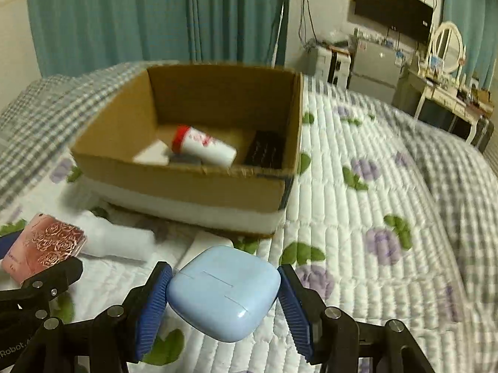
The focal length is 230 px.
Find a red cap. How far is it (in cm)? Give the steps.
Position in the image: (182, 129)
Opposite edges: (173, 151), (185, 125)
Span in the image = √((185 − 173)² + (151 − 125)²) = 29 px
Physical span ≈ 3.6 cm
Depth = focal length × physical span ÷ span in the image = 230 × 3.6 ÷ 29 = 28.6 cm
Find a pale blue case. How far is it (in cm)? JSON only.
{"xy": [225, 291], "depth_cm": 9.7}
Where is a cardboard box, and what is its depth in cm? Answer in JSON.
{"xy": [229, 102], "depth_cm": 31.5}
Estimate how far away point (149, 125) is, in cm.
33.6
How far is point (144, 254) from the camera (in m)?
0.224
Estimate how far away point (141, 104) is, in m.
0.300
